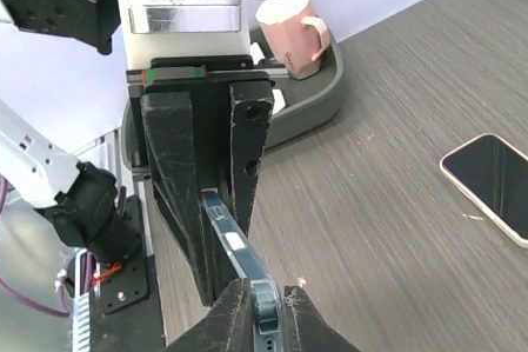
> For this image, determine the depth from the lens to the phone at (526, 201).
468 millimetres
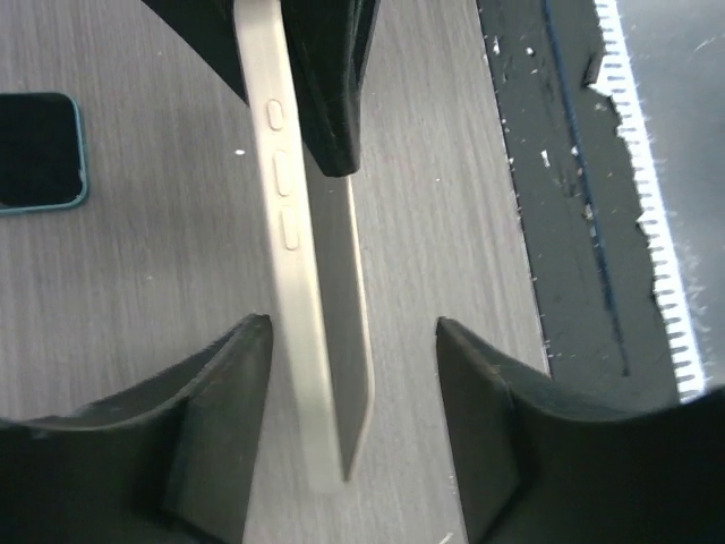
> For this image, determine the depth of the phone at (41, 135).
255 millimetres
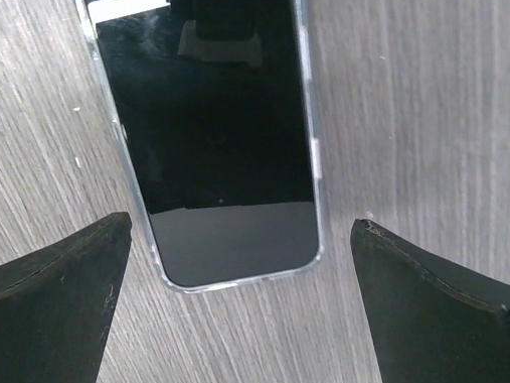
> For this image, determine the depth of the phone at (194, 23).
134 millimetres
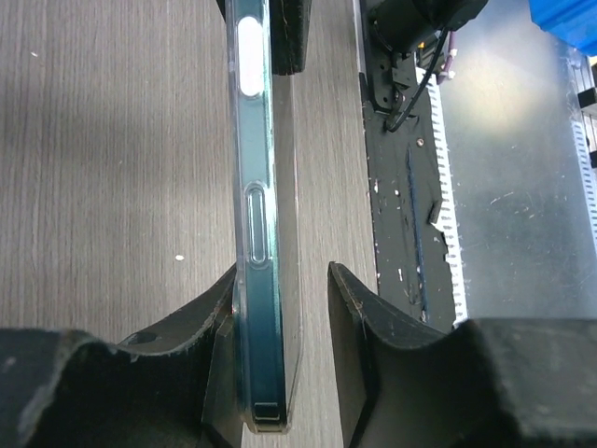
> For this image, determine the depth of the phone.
88 millimetres
